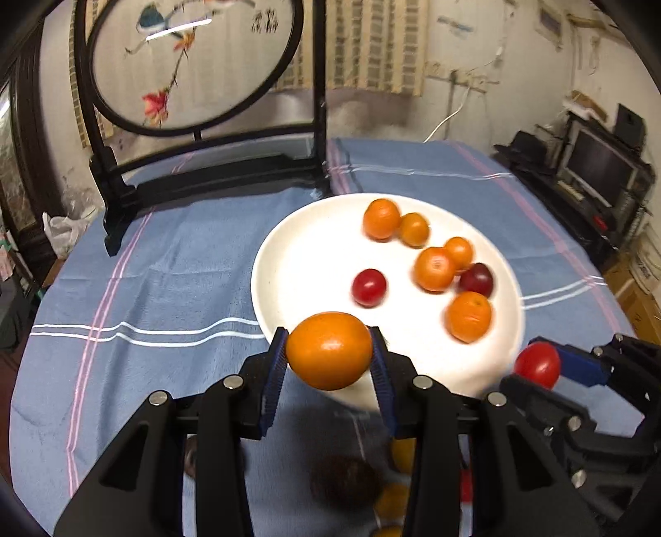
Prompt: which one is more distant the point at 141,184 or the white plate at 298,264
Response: point at 141,184

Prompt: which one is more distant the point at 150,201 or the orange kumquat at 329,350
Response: point at 150,201

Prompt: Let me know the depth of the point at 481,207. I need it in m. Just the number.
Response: 0.360

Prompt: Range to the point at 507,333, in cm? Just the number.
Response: 17.7

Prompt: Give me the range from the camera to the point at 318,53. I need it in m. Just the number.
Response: 0.230

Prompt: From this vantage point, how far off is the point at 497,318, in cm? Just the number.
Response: 20.0

